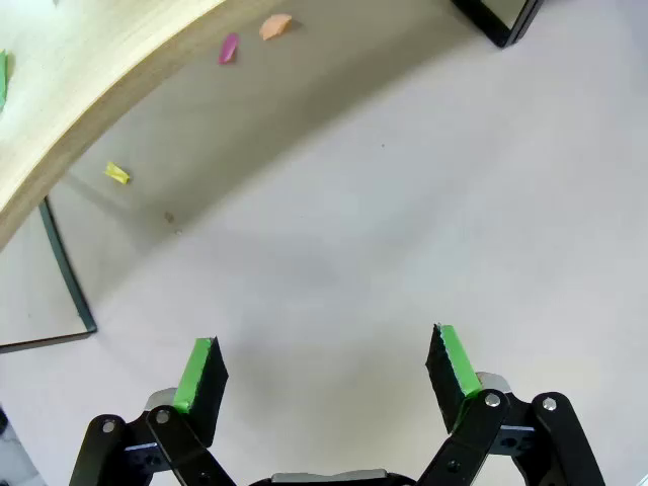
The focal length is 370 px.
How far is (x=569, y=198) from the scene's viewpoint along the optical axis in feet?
0.728

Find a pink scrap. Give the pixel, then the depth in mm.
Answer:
(230, 48), 257 mm

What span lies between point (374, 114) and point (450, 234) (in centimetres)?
9.6

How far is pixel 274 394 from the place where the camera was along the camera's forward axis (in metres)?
0.235

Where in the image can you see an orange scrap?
[274, 24]

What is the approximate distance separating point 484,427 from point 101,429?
105mm

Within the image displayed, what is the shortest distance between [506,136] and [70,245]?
14.00 inches

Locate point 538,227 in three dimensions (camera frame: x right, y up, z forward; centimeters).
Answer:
(14.8, 1.4, 22.4)

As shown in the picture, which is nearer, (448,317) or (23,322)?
(448,317)

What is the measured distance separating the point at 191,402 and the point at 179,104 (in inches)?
9.30

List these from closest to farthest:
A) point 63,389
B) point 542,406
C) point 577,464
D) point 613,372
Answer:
1. point 577,464
2. point 542,406
3. point 613,372
4. point 63,389

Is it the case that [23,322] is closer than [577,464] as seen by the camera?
No

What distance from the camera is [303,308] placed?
23.7cm

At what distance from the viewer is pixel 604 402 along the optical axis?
0.681 feet

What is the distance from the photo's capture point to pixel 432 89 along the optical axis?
0.778 feet

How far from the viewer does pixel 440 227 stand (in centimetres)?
23.1

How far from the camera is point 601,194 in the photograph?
0.717 ft

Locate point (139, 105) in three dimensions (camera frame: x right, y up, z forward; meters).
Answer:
(-0.153, 0.118, 0.262)

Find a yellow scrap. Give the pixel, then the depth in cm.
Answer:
(117, 175), 25.6 cm

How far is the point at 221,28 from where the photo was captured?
93 mm
